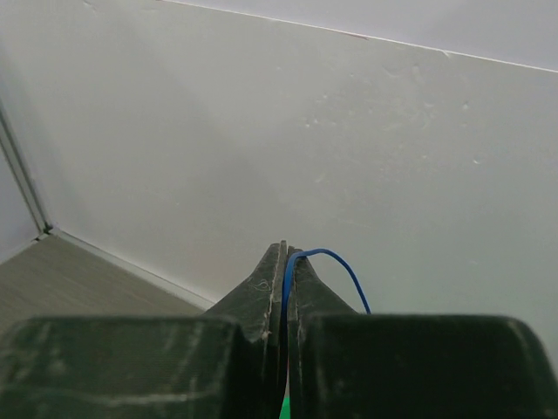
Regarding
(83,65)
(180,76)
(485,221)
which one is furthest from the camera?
(83,65)

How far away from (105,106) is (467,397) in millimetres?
758

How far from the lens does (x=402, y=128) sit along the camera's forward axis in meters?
0.445

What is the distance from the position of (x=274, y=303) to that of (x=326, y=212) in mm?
485

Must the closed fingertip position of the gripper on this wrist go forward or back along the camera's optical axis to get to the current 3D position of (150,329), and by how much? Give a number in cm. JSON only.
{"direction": "back", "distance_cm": 11.5}

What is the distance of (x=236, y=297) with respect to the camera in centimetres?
9.2

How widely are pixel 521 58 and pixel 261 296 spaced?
1.284 feet

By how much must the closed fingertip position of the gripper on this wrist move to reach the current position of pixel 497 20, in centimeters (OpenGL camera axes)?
(20.5, 19.7, -19.8)

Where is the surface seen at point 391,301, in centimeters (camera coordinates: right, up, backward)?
(18.0, -14.7, -59.3)

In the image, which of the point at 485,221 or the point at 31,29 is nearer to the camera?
the point at 485,221

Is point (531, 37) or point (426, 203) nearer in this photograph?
point (531, 37)

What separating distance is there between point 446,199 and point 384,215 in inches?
3.40

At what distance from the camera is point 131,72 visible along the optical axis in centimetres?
61.3

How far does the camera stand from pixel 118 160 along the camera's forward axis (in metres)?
0.749

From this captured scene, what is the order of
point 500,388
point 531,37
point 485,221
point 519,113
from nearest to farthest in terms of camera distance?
point 500,388
point 531,37
point 519,113
point 485,221

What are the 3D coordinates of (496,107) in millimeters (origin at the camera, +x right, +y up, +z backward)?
(228, 107, -385)

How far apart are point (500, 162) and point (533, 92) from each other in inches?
3.13

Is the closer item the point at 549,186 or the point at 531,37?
the point at 531,37

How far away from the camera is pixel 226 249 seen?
2.387 feet

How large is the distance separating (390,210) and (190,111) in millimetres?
339

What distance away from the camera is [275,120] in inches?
20.74

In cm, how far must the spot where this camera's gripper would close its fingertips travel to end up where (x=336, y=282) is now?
50.2

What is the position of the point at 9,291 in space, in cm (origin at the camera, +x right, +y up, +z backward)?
(-59.5, -18.0, -84.6)

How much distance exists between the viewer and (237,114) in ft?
1.816

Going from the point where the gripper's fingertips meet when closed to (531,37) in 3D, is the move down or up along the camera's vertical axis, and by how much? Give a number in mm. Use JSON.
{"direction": "up", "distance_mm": 178}

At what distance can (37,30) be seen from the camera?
2.204ft

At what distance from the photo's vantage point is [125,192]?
79.2cm
